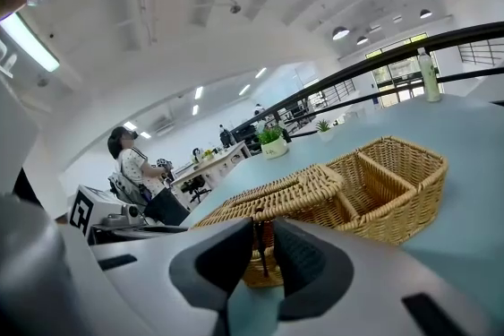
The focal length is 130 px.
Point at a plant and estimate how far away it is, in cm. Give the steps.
Position in the image: (270, 134)
Endpoints: (258, 140), (281, 129)
Size in the image = sqrt((281 - 258)**2 + (140 - 129)**2) = 25 px
Physical size ~ 11.7 cm
Distance = focal length * physical size / size in the image = 130 * 11.7 / 25 = 60.8 cm
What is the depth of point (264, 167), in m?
0.60
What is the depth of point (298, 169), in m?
0.43
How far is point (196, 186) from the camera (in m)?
2.61
